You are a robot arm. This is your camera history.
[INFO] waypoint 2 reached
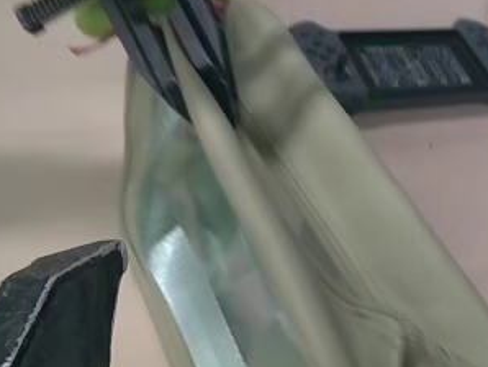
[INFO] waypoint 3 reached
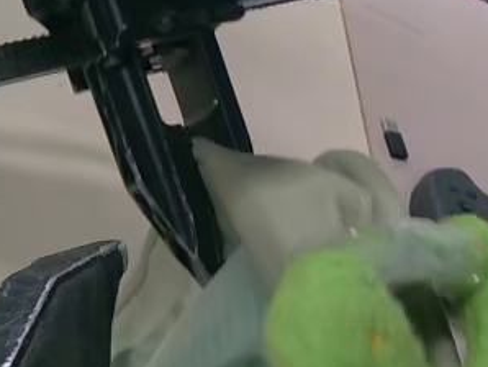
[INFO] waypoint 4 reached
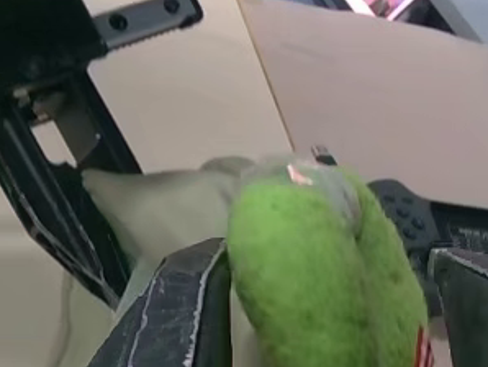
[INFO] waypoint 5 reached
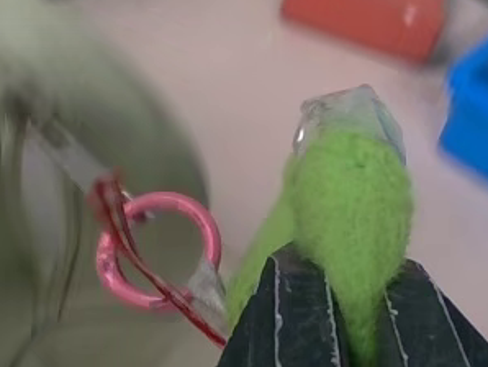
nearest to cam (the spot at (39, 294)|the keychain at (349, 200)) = The keychain at (349, 200)
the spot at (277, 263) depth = 8.2 centimeters
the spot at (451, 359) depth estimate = 6.6 centimeters
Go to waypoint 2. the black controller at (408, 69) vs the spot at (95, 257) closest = The spot at (95, 257)
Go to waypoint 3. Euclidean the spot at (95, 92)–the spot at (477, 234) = 10.3 centimeters
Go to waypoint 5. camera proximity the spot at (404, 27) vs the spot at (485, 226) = The spot at (485, 226)
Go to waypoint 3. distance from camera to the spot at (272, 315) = 9.8 centimeters
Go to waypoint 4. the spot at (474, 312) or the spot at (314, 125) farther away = The spot at (314, 125)
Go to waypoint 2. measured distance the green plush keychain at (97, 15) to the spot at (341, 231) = 14.3 centimeters
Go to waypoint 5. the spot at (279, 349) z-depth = 6.7 centimeters
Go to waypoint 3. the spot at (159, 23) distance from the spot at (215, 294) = 6.8 centimeters
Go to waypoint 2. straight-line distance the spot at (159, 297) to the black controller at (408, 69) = 30.2 centimeters
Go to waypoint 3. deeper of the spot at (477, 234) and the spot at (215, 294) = The spot at (215, 294)
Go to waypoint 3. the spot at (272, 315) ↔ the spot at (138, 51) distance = 9.0 centimeters
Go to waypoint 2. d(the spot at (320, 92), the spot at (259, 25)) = 4.2 centimeters
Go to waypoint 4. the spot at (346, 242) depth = 8.7 centimeters
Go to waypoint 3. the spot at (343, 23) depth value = 52.7 centimeters
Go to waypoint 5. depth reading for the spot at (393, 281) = 7.9 centimeters
